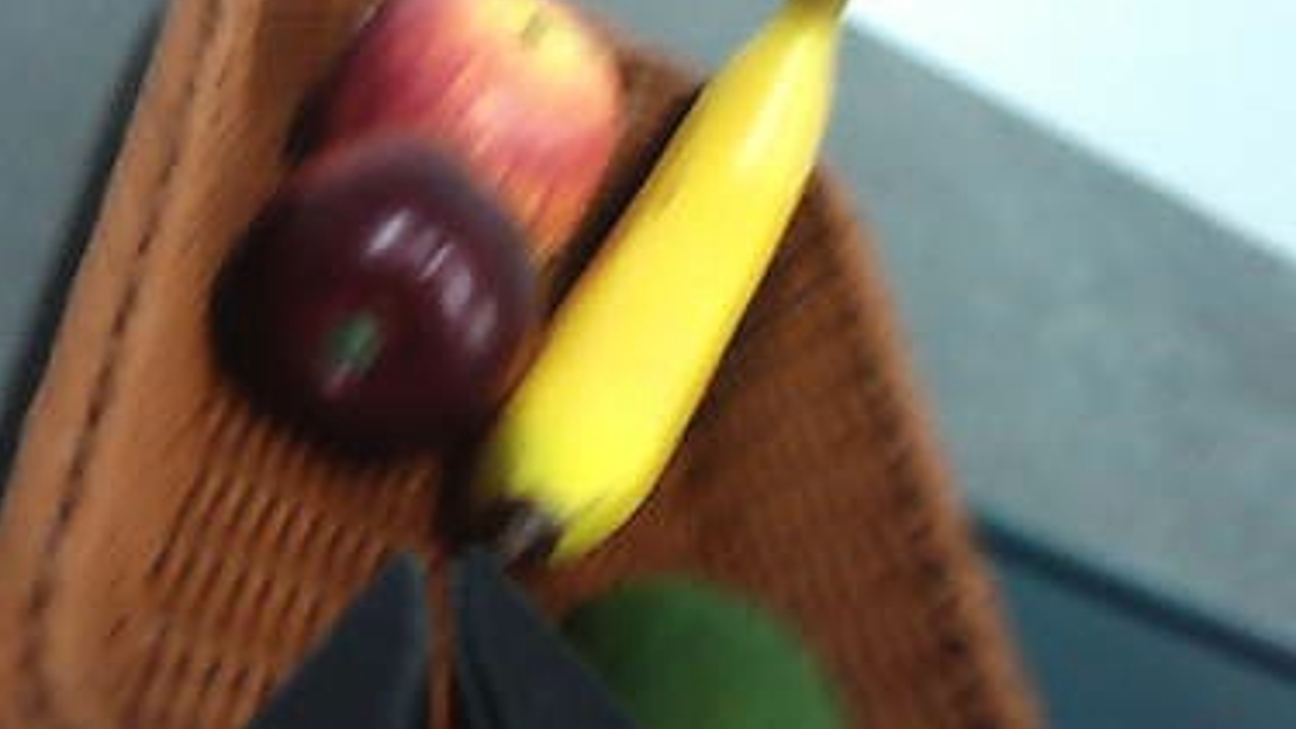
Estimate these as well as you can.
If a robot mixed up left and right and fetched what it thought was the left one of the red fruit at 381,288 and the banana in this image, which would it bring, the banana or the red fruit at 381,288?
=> the banana
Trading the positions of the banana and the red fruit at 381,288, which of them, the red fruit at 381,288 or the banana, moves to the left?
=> the banana
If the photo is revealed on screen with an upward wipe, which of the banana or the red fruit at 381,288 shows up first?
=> the banana
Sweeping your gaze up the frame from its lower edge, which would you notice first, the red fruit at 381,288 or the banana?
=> the banana
